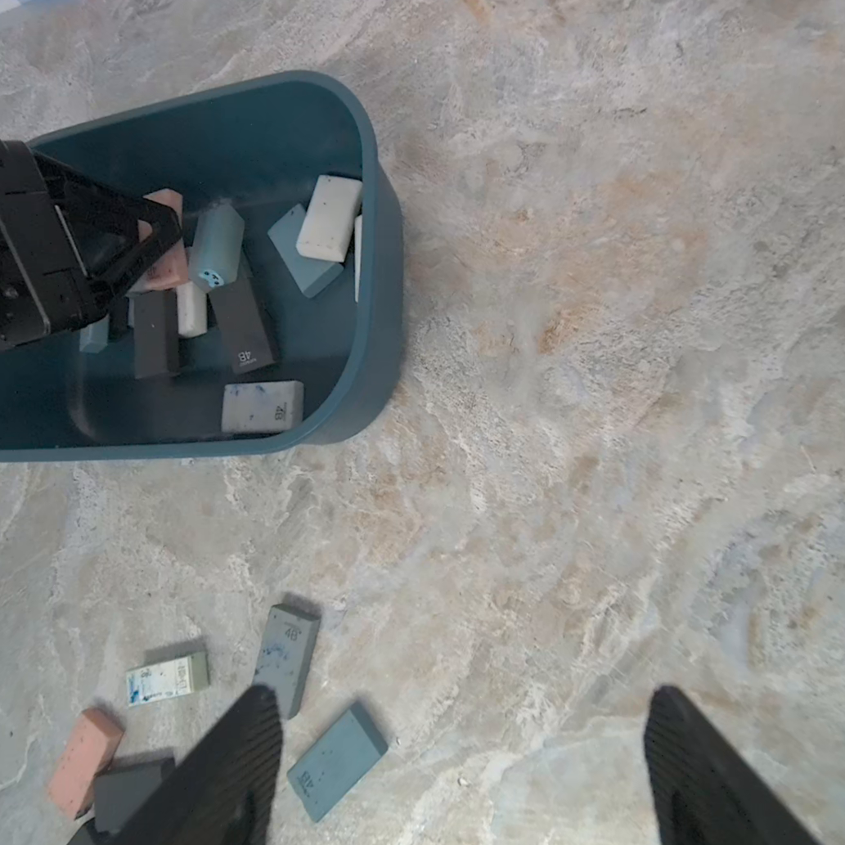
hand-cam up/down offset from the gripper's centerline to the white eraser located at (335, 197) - 49 millimeters up
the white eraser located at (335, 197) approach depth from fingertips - 243 millimeters
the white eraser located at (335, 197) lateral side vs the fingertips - Left
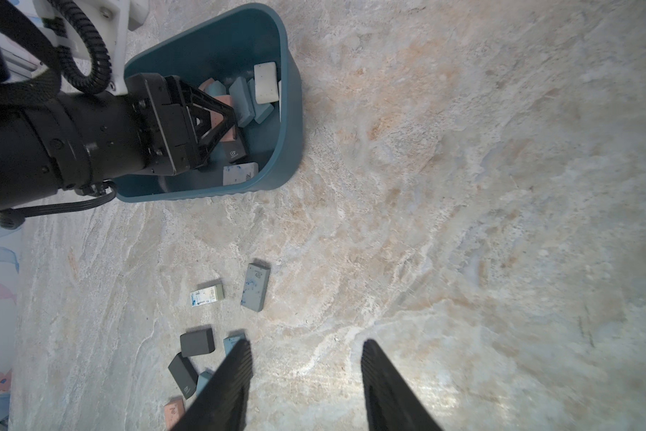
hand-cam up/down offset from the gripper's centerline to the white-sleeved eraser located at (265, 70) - 102 millimeters up
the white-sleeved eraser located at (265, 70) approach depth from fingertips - 244 millimeters
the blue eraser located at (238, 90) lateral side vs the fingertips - Left
